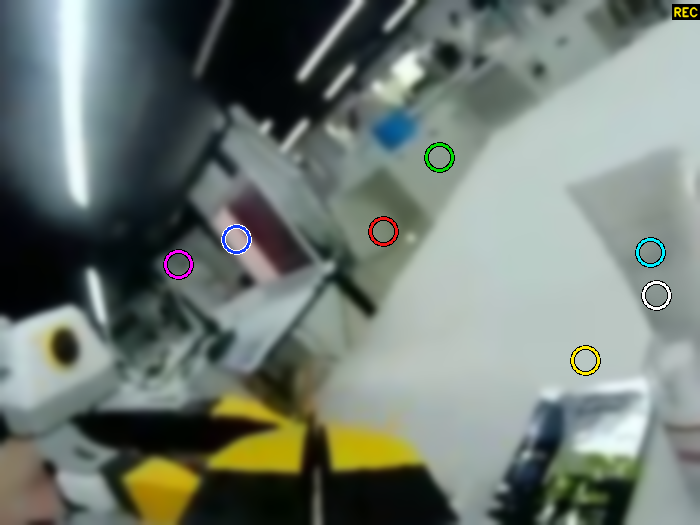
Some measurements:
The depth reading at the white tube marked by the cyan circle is 0.15 meters.
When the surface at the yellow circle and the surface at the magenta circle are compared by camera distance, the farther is the surface at the magenta circle.
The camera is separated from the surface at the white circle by 0.16 meters.
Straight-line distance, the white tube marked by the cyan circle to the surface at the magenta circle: 6.00 meters.
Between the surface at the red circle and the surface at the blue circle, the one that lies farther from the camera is the surface at the red circle.
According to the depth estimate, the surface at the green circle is 2.78 meters from the camera.
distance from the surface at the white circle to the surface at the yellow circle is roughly 0.19 meters
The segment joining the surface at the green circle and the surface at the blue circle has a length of 2.13 meters.
